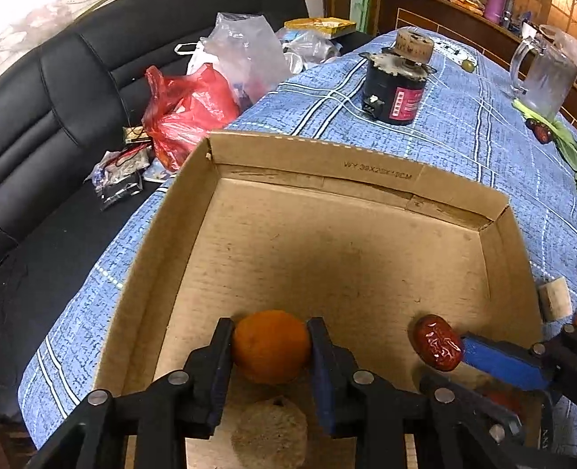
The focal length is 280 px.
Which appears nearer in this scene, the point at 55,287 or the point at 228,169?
the point at 228,169

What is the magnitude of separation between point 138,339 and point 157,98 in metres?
0.57

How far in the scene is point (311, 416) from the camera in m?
0.10

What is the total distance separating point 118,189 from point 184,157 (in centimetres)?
21.3

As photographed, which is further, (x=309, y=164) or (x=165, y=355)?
(x=309, y=164)

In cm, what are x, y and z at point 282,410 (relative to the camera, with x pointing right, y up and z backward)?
(-0.1, -6.6, -8.8)

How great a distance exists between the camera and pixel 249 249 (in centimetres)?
14.9

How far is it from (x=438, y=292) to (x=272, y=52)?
25.33 inches

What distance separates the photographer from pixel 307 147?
0.15 m

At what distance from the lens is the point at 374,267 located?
147mm

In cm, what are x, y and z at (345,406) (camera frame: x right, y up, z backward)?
(1.7, -4.9, -6.7)

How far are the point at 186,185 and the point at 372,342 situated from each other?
125 millimetres

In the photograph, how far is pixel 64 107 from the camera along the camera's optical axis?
538mm

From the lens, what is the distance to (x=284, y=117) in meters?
0.21

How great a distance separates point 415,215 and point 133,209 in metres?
0.63

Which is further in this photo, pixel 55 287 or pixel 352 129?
pixel 55 287

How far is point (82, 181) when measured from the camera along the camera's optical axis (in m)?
0.66

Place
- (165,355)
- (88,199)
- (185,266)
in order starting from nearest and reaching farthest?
(165,355)
(185,266)
(88,199)

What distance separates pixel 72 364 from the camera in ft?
0.35

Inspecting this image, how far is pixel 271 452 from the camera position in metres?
0.08

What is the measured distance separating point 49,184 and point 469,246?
95.2 centimetres

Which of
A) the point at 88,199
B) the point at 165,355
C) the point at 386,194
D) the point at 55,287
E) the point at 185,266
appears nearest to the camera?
the point at 165,355

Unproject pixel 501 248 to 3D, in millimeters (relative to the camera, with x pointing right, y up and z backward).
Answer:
(144, -6, -143)
